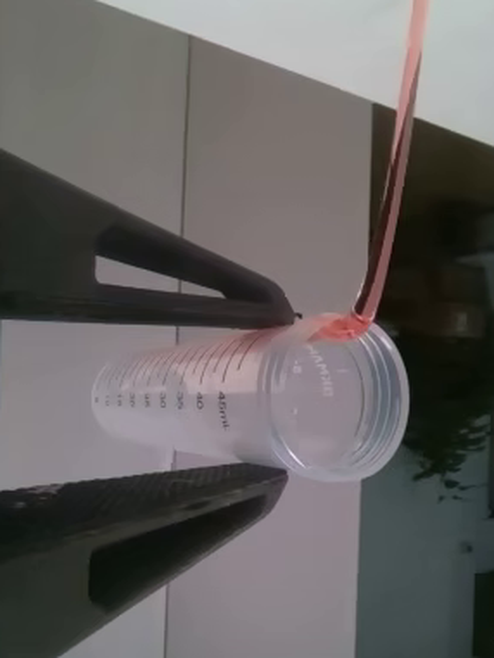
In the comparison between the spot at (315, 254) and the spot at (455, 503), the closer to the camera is the spot at (315, 254).
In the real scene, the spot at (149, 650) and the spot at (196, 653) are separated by ten centimetres, point to point.
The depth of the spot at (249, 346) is thirteen centimetres.
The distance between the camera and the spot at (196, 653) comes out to one hundred twenty centimetres.
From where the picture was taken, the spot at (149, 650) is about one hundred nineteen centimetres away.
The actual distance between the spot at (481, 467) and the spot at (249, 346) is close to four hundred seventeen centimetres.
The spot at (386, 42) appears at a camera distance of thirty-six centimetres.
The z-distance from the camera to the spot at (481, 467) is three hundred eighty-five centimetres.
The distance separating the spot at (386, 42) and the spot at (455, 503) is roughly three hundred ninety centimetres.
